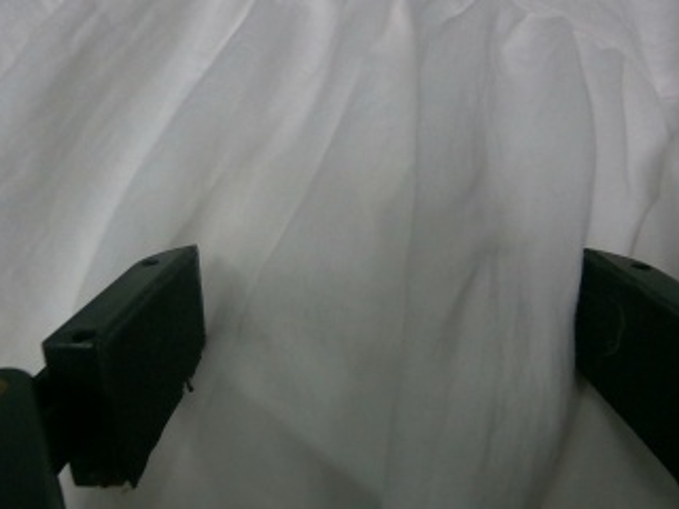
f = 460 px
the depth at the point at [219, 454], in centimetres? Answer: That's 9.3 centimetres.
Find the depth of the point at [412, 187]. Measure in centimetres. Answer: 12.3 centimetres from the camera.
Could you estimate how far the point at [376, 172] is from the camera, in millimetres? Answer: Looks like 128 millimetres.
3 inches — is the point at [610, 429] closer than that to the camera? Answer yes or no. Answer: no
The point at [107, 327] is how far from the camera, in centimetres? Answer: 6.9 centimetres or so.
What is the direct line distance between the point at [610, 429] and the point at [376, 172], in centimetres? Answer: That's roughly 8.1 centimetres.
